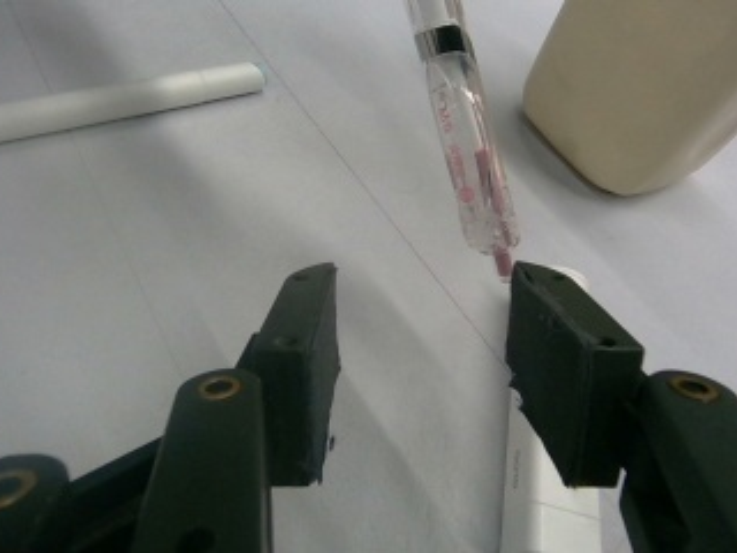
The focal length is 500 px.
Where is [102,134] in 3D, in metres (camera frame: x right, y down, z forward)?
(-0.100, -0.053, 0.190)

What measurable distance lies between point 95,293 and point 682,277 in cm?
22.5

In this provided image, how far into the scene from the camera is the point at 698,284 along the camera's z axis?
210 mm

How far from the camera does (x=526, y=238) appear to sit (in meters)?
0.205

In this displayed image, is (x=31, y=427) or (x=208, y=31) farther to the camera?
(x=208, y=31)

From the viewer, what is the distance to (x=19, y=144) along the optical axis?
0.180 m

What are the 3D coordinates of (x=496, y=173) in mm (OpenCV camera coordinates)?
(31, -24, 119)

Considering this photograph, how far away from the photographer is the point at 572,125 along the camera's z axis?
22.3 centimetres

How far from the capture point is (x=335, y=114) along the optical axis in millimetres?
226

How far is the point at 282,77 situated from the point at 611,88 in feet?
0.472

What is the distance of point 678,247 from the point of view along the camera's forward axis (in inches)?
8.72

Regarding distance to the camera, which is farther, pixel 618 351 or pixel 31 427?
pixel 31 427

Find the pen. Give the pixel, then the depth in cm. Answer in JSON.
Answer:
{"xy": [464, 139], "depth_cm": 11.4}

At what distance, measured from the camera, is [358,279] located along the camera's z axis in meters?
0.176

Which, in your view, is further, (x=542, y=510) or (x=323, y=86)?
(x=323, y=86)

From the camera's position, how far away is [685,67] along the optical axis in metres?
0.175

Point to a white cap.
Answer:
(535, 459)

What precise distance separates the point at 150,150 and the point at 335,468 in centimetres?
13.5

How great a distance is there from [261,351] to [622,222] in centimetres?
20.3
